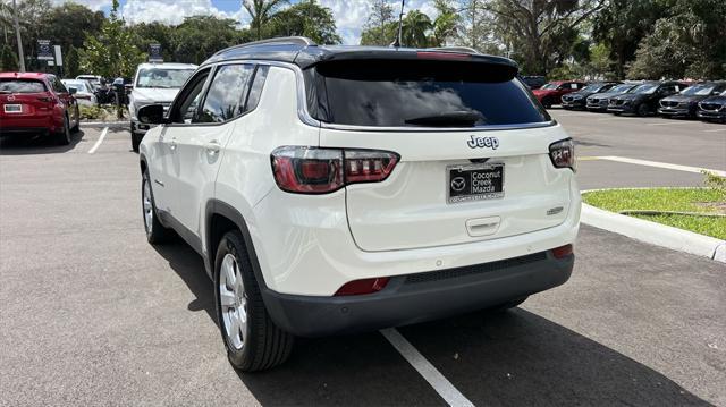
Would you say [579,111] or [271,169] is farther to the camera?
[579,111]

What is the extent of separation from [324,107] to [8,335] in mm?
2712

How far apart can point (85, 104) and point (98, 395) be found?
21.5 m

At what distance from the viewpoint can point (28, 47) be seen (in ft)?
248

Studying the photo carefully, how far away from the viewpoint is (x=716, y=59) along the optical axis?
32906 millimetres

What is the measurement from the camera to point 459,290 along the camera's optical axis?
304cm

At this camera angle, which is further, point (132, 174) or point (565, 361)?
point (132, 174)

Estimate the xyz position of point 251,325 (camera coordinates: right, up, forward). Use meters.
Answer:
(-0.59, -0.65, 3.20)

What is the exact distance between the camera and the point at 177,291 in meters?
4.75

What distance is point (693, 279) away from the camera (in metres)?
5.07

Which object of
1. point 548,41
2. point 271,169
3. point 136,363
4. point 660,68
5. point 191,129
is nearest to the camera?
point 271,169

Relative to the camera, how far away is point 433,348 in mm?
3758

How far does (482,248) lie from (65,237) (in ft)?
16.1

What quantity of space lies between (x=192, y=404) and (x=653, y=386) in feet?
8.30

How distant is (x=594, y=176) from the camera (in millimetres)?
10508

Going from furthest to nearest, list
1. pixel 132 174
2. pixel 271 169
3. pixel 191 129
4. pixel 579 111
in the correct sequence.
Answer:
pixel 579 111 → pixel 132 174 → pixel 191 129 → pixel 271 169

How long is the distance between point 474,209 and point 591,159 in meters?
10.8

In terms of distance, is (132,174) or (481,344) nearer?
(481,344)

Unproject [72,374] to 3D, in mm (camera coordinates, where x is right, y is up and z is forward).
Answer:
(-1651, -972, 3412)

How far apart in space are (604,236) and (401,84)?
13.6 ft

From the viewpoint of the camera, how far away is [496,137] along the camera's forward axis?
3.15m

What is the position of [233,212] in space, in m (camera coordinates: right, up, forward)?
(-0.70, -0.05, 3.24)

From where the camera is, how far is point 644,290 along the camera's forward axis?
4836 millimetres
